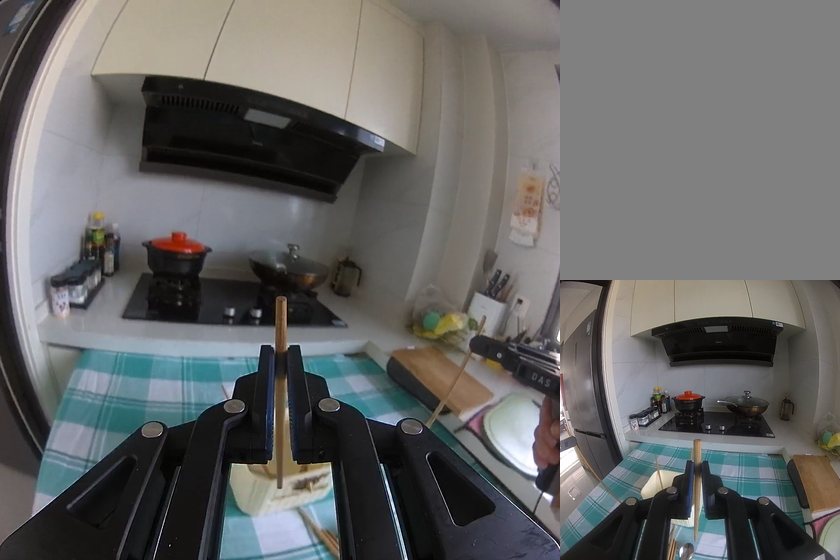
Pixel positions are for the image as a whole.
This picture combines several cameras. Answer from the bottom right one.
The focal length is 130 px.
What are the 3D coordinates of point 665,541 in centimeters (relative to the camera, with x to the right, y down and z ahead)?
(-1.4, 4.9, 3.6)

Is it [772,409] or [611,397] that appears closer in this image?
[611,397]

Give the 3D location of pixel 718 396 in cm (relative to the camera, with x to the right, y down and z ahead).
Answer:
(16.4, -21.3, 119.5)

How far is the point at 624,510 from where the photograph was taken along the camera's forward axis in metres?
0.048

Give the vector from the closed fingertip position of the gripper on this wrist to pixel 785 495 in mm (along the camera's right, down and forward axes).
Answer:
(341, 240, 249)

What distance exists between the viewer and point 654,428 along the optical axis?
90.4cm

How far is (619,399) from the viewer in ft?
2.572

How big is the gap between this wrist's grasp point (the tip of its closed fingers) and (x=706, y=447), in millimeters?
594

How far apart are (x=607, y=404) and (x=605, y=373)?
7.93 inches

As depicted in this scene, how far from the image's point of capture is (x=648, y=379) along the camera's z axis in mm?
1116

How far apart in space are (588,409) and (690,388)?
95.0 cm

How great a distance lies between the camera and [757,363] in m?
0.931

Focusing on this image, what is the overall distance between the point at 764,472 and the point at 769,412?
75.9 cm

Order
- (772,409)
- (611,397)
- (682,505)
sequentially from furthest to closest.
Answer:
(772,409) > (611,397) > (682,505)

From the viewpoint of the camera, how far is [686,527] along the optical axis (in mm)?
309

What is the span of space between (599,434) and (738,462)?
106.7 centimetres

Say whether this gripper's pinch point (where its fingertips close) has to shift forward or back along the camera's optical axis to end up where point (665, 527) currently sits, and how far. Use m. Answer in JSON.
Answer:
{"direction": "back", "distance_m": 0.085}

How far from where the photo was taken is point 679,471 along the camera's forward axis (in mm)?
568

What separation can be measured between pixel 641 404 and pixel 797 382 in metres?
1.281

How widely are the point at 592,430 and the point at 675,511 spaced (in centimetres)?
124.1

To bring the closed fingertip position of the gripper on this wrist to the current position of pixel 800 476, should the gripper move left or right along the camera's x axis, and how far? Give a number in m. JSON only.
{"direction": "right", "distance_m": 0.401}

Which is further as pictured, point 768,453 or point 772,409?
point 772,409

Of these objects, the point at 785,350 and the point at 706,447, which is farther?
the point at 785,350

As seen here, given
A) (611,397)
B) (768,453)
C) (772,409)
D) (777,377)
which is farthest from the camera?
(772,409)

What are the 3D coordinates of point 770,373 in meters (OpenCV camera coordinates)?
(0.622, -0.418, 1.001)

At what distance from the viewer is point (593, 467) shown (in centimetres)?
115.2

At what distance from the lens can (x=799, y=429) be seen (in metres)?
0.763
